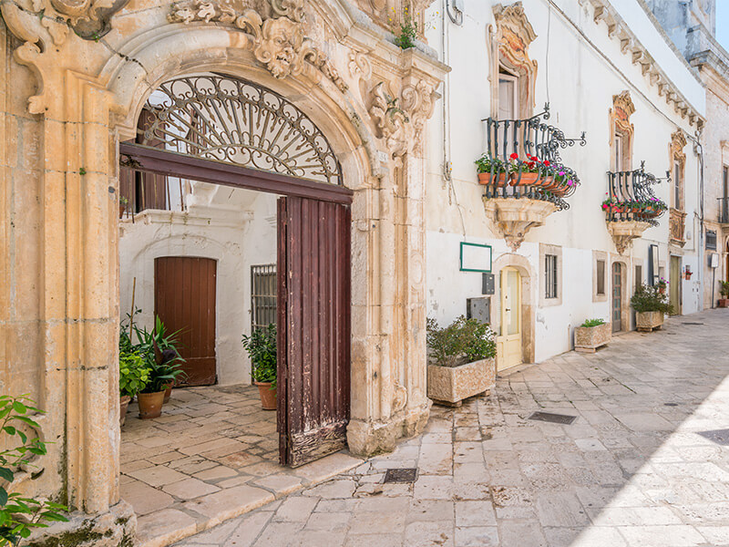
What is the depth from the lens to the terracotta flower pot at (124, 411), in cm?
538.7
